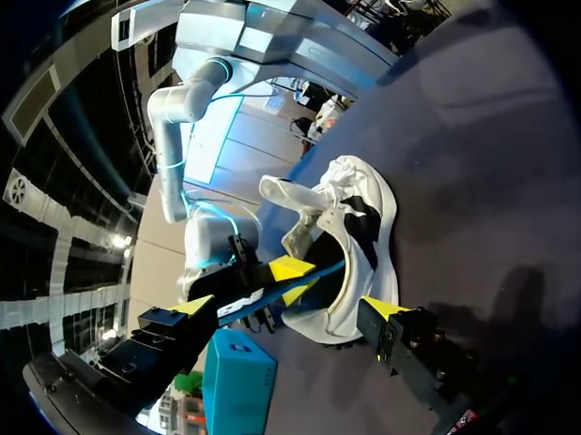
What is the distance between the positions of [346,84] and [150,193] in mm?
2273

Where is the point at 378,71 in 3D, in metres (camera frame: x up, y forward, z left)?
(0.571, 0.559, -0.342)

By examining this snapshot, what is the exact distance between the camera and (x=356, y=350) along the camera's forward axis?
0.21 meters

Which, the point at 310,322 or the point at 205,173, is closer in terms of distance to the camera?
the point at 310,322

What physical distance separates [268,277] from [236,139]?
260.2 cm

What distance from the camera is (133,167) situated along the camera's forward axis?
4328 mm

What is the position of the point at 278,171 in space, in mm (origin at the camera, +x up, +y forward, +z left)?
(632, 2649, 165)

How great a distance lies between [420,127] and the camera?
0.23 metres

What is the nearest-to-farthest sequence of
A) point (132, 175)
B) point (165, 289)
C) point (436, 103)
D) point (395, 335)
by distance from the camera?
point (395, 335), point (436, 103), point (165, 289), point (132, 175)

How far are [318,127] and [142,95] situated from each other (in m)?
4.91

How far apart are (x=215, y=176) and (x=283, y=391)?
91.74 inches

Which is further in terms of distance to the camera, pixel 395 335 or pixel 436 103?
pixel 436 103

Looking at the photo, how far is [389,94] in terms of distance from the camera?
0.31 meters

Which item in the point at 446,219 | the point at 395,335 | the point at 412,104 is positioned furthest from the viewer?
the point at 412,104

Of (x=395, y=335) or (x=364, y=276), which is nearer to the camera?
(x=395, y=335)

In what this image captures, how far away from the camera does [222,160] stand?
7.640ft

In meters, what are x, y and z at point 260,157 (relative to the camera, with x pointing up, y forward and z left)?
(0.815, 2.562, 0.401)

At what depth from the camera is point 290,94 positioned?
2.58 m

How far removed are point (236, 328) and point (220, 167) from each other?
77.76 inches

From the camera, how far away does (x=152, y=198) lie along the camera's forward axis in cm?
192.2

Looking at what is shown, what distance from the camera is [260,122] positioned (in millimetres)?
2645

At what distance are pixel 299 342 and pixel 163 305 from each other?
230.5cm

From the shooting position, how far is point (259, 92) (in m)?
2.55
